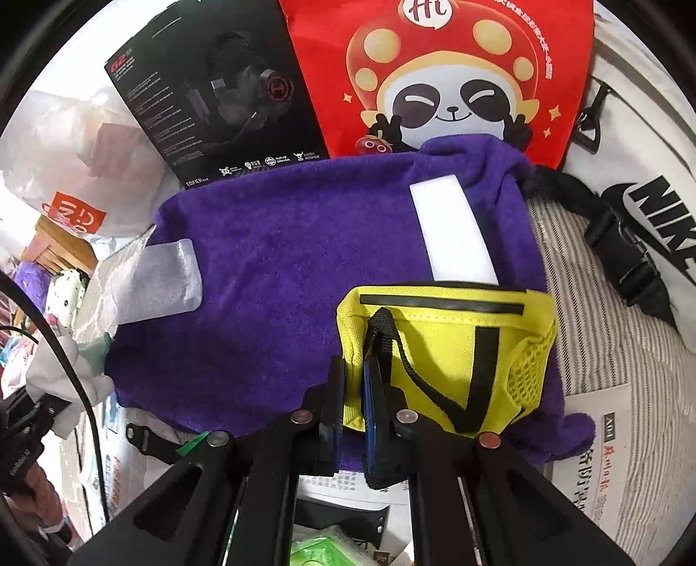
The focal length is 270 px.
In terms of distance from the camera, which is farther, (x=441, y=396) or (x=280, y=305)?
(x=280, y=305)

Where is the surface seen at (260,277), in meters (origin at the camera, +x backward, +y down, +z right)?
(-0.203, -0.015, -0.074)

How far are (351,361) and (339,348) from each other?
0.06 m

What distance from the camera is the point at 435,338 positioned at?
0.11m

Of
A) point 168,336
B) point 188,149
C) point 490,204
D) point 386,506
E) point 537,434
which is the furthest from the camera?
point 188,149

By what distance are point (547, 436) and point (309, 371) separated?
143mm

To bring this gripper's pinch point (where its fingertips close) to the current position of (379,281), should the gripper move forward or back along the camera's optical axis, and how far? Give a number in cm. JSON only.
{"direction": "forward", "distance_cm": 5.3}

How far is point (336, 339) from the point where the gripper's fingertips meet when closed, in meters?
0.04

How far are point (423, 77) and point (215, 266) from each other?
235 millimetres

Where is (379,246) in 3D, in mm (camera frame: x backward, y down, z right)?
(-194, -37, 19)

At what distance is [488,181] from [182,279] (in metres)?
0.27

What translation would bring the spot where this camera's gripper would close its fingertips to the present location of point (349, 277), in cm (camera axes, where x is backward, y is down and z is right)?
(-5.8, -4.9, -0.4)

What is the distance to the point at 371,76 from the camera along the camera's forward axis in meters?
0.15

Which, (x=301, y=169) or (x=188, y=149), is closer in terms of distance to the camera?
(x=301, y=169)

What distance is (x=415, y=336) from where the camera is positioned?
11.2 cm

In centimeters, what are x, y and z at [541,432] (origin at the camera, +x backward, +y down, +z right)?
(-9.2, 6.6, 9.0)

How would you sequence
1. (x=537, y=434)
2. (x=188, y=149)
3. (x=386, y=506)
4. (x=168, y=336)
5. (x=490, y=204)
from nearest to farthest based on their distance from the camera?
(x=537, y=434) < (x=386, y=506) < (x=490, y=204) < (x=168, y=336) < (x=188, y=149)

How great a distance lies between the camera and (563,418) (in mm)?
90

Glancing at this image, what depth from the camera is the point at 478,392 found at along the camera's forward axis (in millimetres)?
103

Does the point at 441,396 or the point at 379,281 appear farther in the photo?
the point at 379,281

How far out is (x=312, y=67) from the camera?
152 mm

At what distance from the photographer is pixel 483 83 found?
0.436 feet

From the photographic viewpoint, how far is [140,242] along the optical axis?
0.29 m

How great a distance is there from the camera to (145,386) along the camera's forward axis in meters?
0.16

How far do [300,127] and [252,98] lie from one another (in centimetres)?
5.7

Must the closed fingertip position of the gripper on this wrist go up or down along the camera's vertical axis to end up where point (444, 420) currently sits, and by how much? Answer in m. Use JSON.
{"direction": "down", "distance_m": 0.022}
